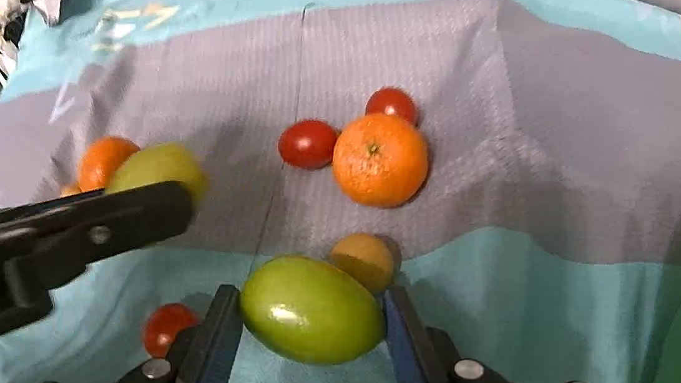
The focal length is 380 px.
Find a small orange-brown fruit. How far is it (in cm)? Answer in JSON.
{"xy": [363, 261], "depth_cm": 14.8}
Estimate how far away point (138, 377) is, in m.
0.072
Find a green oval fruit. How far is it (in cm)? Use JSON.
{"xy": [313, 317], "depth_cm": 10.4}
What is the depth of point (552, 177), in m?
0.145
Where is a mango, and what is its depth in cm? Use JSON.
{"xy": [156, 169], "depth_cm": 12.8}
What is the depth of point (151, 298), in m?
0.186
